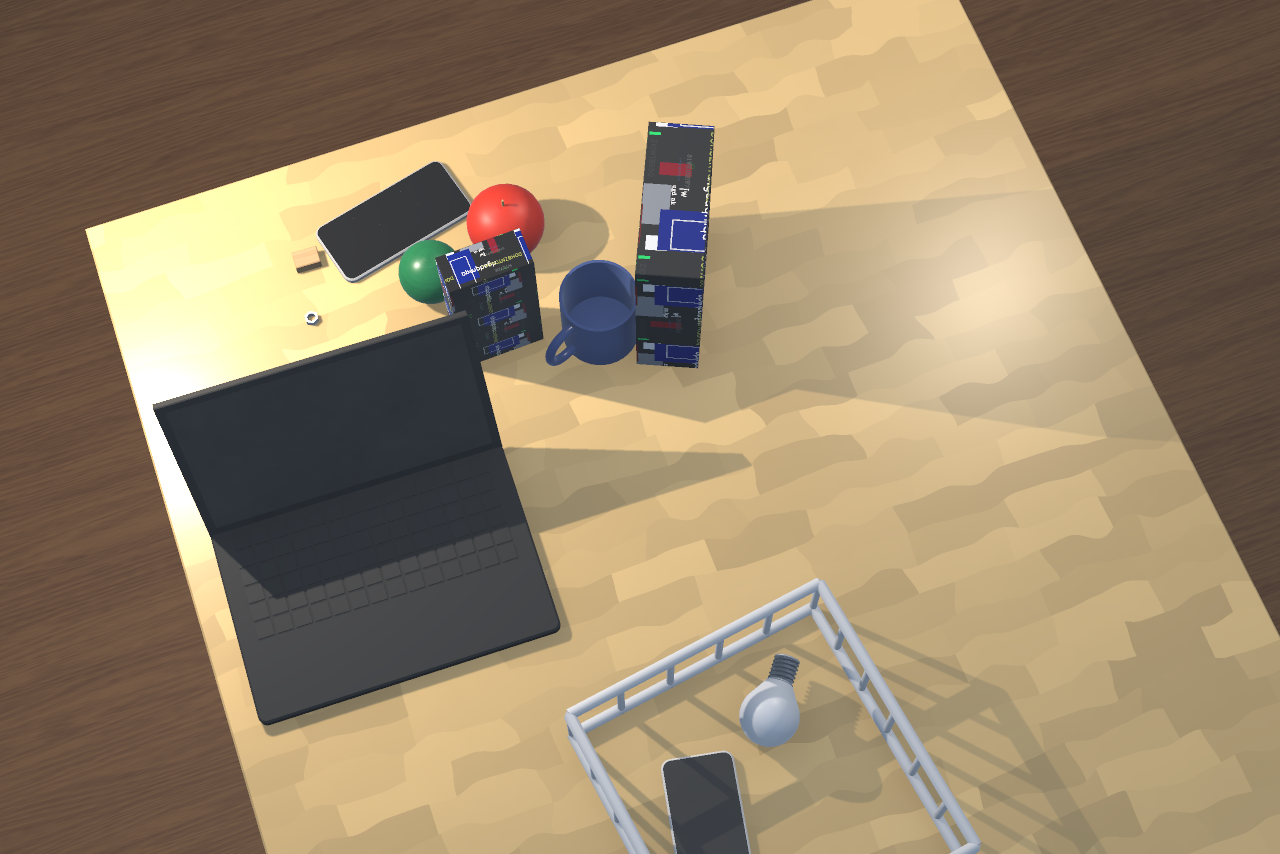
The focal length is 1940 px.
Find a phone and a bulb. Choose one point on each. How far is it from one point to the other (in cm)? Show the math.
Phone: at (393, 221), depth ≈ 205.5 cm
Bulb: at (772, 705), depth ≈ 180.9 cm
Offset in the image plane ≈ 61.4 cm
Depth offset = 205.5 − 180.9 = 24.6 cm
Total distance = √(offset in the image plane² + depth offset²) = √(61.4² + 24.6²) = 66.1 cm
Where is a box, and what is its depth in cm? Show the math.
Pixel: (673, 244)
Edges: (638, 242), (706, 247)
Span in the image = √((706 − 638)² + (247 − 242)²) = 68 px
Real span ≈ 6.4 cm
Depth = focal length × real span ÷ span in the image = 1940 × 6.4 ÷ 68 = 182.6 cm
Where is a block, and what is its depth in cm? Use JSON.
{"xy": [306, 259], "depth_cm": 203.4}
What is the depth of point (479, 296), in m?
1.868
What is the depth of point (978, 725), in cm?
185.9
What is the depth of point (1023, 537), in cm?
192.9
